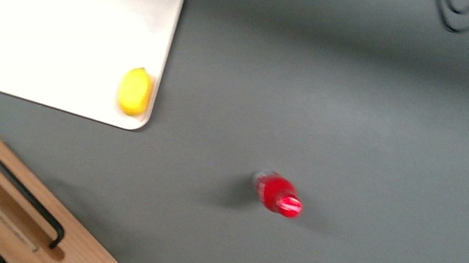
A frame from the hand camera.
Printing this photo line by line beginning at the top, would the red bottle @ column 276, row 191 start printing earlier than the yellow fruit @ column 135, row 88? No.
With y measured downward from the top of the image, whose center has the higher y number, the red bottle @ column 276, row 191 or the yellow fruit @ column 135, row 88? The red bottle.
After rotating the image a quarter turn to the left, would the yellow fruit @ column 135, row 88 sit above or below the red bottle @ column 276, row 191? Below.
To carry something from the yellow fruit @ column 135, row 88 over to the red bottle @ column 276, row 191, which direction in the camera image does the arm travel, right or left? Right.
